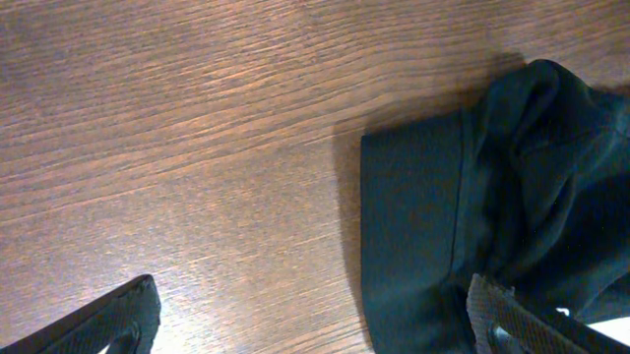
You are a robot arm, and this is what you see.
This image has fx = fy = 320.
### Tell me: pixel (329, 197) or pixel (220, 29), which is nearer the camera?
Pixel (220, 29).

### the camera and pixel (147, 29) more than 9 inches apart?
No.

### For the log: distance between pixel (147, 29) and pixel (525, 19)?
Approximately 8.7 inches.

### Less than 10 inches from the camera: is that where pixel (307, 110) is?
Yes.

